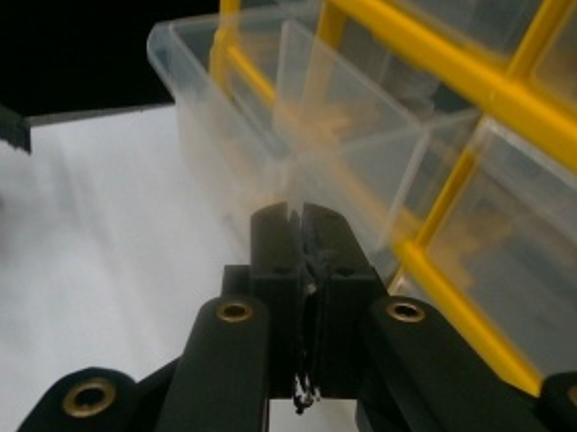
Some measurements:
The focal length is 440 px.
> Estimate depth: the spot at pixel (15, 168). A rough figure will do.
about 40 centimetres
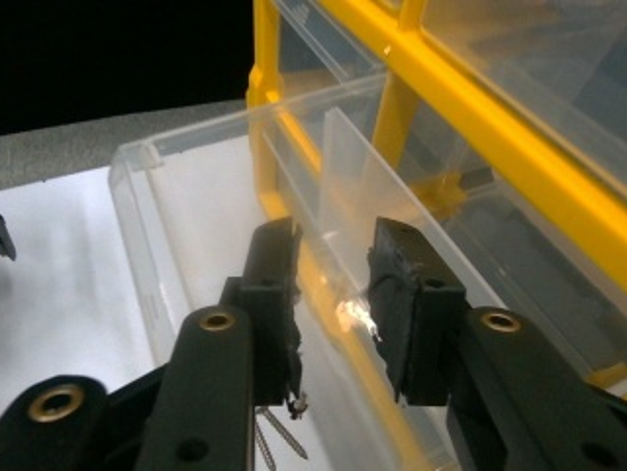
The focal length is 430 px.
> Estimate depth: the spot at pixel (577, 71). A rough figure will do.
about 10 centimetres
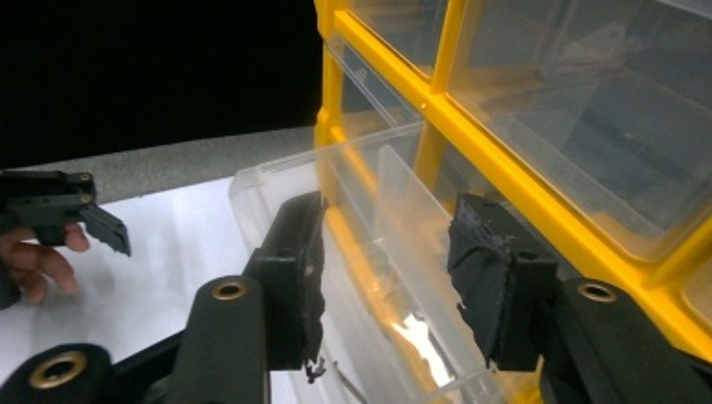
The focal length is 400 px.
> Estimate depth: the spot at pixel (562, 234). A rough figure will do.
about 14 centimetres
